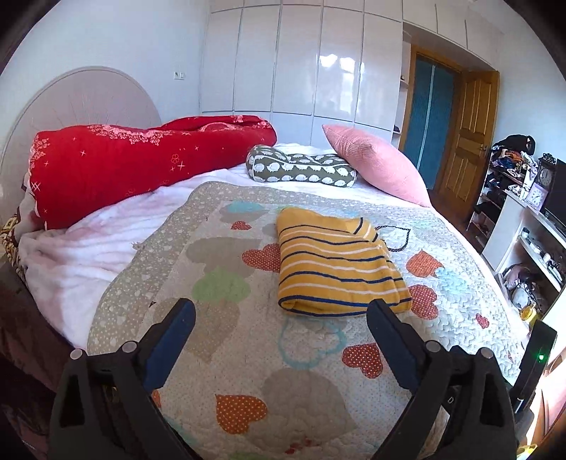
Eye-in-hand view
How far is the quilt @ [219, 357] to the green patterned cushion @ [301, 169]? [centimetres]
66.3
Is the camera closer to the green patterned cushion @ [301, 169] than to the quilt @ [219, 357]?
Nope.
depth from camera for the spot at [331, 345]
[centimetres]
25.8
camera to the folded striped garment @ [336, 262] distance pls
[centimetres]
32.9
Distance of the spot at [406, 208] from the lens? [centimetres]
66.8
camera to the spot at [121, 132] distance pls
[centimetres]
51.6
